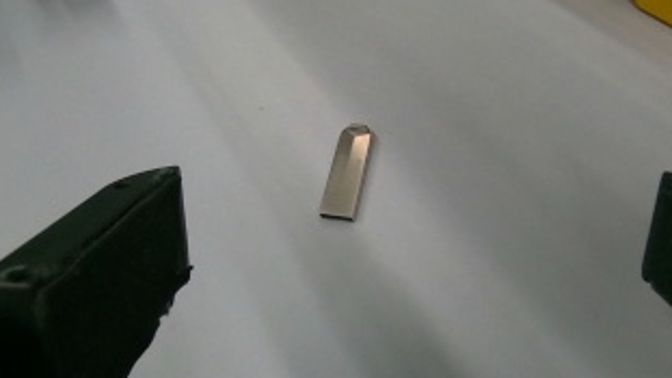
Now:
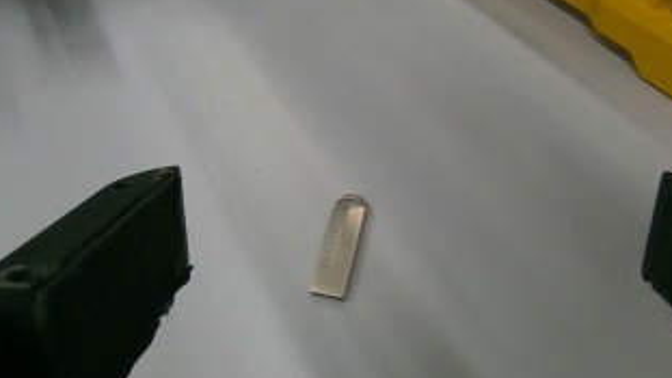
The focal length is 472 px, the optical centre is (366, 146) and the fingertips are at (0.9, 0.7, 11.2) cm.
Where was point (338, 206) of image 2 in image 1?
[344, 135]
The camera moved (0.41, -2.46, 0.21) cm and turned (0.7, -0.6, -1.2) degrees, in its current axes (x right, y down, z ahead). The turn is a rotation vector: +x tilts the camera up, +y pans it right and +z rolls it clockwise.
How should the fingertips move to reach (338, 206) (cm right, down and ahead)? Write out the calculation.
Match in image 1: (344, 135)
Lens distortion: small
With the camera's turn undone = (344, 135) rotated by (-0.7, 0.6, 1.2) degrees = (349, 140)
Parallax in y = 140 - 206 = -66 px
Pixels from centre = 140 - 146 = -6 px
Depth = (focal length * move down - pixels from centre * move ahead) / parallax = (472 * (-2.46) - (-6) * 0.21) / (-66) = (-1161.12 - (-1.26)) / (-66) = -1159.86 / (-66) = 17.6 cm
Right of the camera = (x - centre x) * depth / focal length = (338 - 366) * 17.6 / 472 = -1.0 cm
Down from the camera = (y - centre y) * depth / focal length = (206 - 146) * 17.6 / 472 = 2.2 cm
From the fingertips = (right, down, depth) - fingertips = (-1.0, 2.2, 17.6) - (0.9, 0.7, 11.2) = (-1.9, 1.5, 6.4) cm
Would the fingertips close on that exact spot? no
